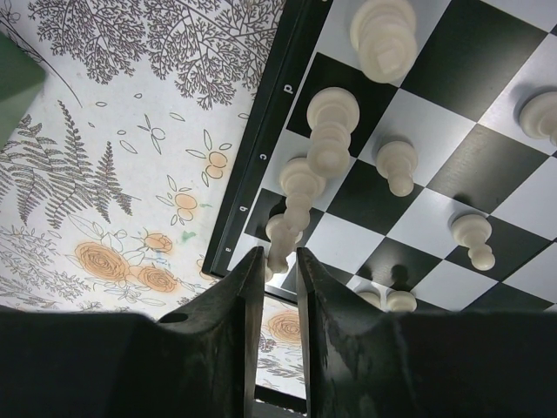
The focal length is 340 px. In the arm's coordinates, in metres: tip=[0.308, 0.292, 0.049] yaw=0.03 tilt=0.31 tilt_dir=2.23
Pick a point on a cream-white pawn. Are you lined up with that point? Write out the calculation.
Cream-white pawn: at (471, 230)
Spot straight below the gripper: (279, 252)
Error right in the image ~ 0.080 m
Error up in the image ~ 0.012 m
Image right, in the arm's axes = (cos(yaw), sin(yaw)) = (cos(0.03), sin(0.03)) = (1.000, 0.030)
Image up, in the arm's axes = (-sin(yaw), cos(yaw)) = (-0.030, 1.000)
Move = error right * image right + error up * image up = 0.080 * (1.000, 0.030) + 0.012 * (-0.030, 1.000) = (0.080, 0.014) m
Target = tip + move = (0.308, 0.292) + (0.080, 0.014) = (0.388, 0.306) m
Distance to move = sqrt(0.080**2 + 0.014**2) = 0.081 m
Lined up (within 0.02 m)? 0.081 >= 0.02, so no
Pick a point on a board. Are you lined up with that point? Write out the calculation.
Board: at (488, 54)
Spot straight below the gripper: (279, 252)
Error right in the image ~ 0.066 m
Error up in the image ~ 0.080 m
Image right, in the arm's axes = (cos(yaw), sin(yaw)) = (cos(0.03), sin(0.03)) = (1.000, 0.030)
Image up, in the arm's axes = (-sin(yaw), cos(yaw)) = (-0.030, 1.000)
Move = error right * image right + error up * image up = 0.066 * (1.000, 0.030) + 0.080 * (-0.030, 1.000) = (0.064, 0.082) m
Target = tip + move = (0.308, 0.292) + (0.064, 0.082) = (0.372, 0.374) m
Distance to move = sqrt(0.064**2 + 0.082**2) = 0.104 m
Lined up (within 0.02 m)? 0.104 >= 0.02, so no
